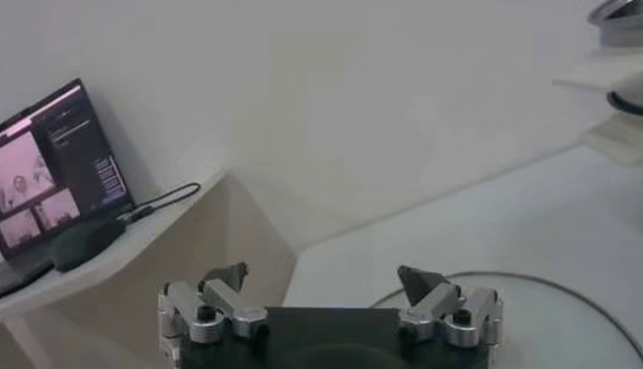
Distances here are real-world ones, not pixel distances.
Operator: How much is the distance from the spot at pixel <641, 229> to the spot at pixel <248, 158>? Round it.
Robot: 0.55 m.
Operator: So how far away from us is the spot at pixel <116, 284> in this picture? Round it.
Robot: 0.82 m.
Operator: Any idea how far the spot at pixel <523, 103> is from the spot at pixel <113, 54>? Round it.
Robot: 0.69 m.
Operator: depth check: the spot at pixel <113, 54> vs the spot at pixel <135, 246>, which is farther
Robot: The spot at pixel <113, 54>.
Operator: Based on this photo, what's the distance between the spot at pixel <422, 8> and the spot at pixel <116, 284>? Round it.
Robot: 0.80 m.
